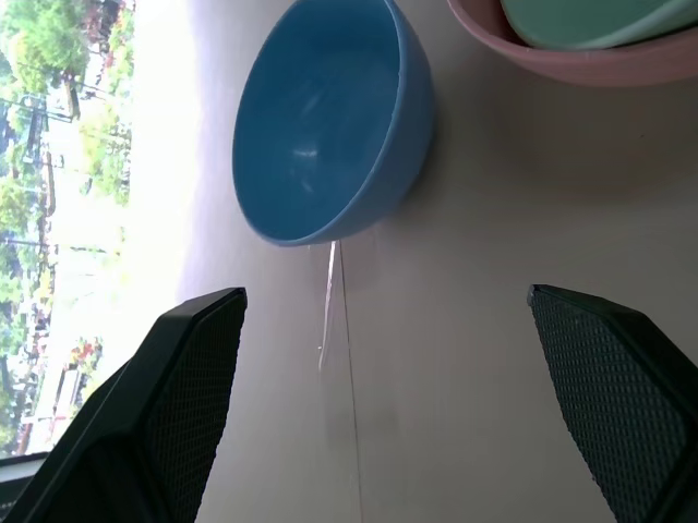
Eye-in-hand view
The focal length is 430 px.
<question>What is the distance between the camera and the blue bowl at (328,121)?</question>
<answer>Around 25.5 centimetres.</answer>
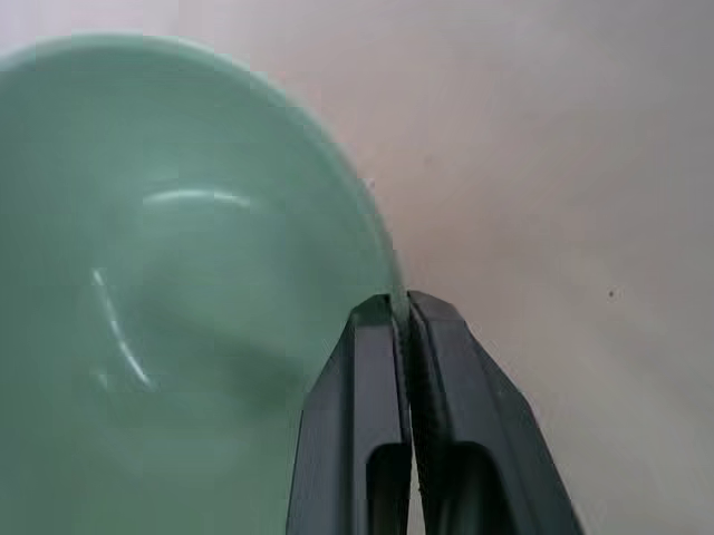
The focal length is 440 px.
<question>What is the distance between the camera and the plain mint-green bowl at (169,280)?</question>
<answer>Around 12.7 centimetres.</answer>
